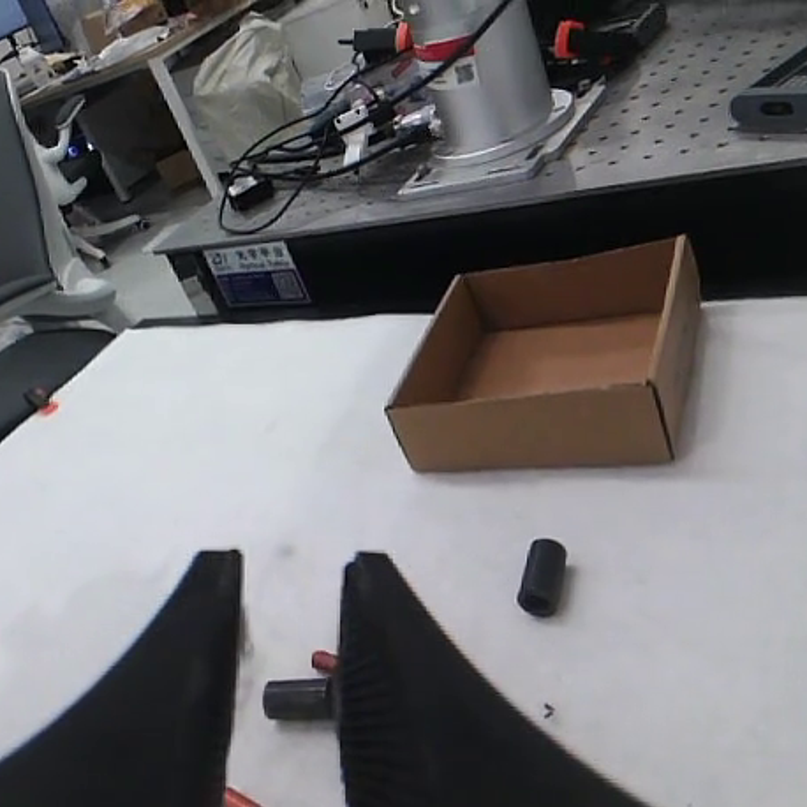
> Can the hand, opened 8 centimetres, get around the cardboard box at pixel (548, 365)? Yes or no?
no
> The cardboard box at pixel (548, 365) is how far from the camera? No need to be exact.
56 centimetres
